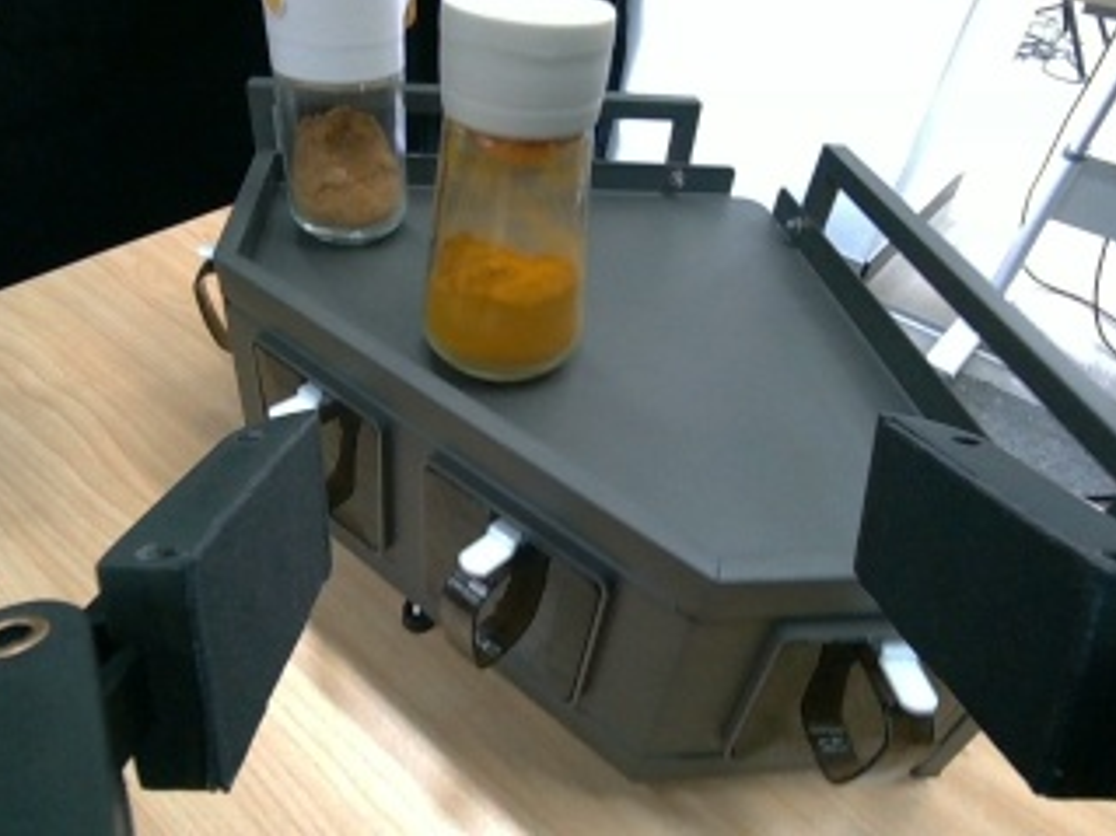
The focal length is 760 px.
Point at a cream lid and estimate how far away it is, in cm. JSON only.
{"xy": [526, 43], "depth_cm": 21.1}
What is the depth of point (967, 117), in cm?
196.7
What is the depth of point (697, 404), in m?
0.29
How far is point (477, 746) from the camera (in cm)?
31.1
